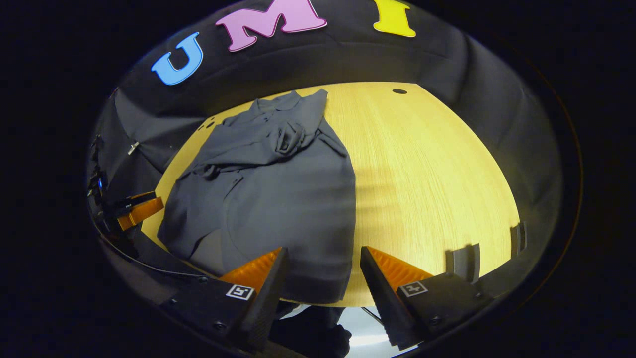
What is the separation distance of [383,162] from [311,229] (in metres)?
0.177

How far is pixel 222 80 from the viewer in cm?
44.7

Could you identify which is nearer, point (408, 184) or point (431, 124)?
point (408, 184)

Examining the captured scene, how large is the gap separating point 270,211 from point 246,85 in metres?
0.655

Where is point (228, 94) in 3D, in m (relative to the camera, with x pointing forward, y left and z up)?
(0.540, 0.418, 0.465)

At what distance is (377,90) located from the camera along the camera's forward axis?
46.3cm

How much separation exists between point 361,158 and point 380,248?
0.177 meters

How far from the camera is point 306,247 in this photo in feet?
0.633

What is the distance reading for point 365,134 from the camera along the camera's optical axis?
0.320 metres

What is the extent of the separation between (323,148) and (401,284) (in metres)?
0.281

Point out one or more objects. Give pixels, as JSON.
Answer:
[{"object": "pale floor", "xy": [367, 340]}]

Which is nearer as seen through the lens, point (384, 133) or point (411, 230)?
point (411, 230)

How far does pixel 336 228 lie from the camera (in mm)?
204

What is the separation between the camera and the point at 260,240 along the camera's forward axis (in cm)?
20.8

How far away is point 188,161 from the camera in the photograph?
1.444ft

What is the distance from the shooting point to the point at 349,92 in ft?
1.569

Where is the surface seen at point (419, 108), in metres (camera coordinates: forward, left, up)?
(0.360, -0.302, 0.257)

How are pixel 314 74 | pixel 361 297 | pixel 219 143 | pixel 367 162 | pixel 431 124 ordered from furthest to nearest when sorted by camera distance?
pixel 314 74
pixel 219 143
pixel 431 124
pixel 367 162
pixel 361 297
